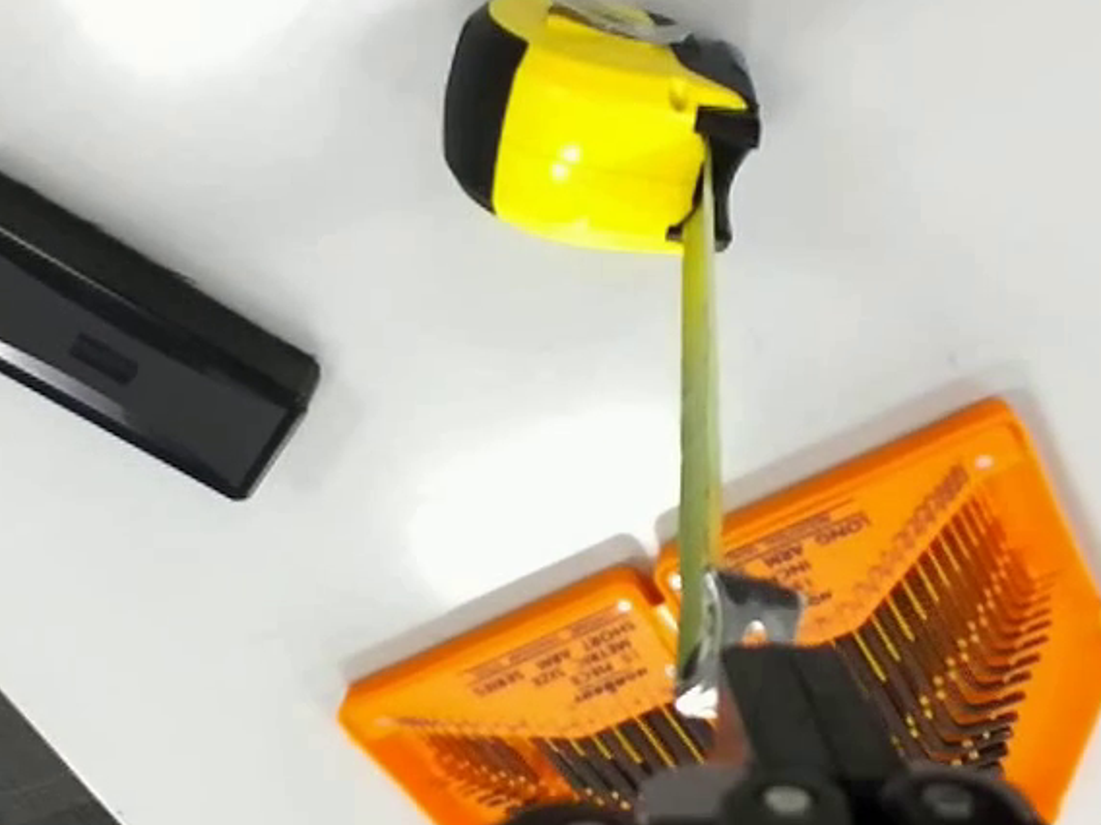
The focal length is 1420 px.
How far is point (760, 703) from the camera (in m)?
0.15
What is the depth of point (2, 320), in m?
0.43
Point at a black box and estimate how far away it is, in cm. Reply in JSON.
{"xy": [105, 326], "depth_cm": 43.2}
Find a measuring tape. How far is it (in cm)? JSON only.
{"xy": [597, 124], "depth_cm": 33.3}
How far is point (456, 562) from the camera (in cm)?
51.2
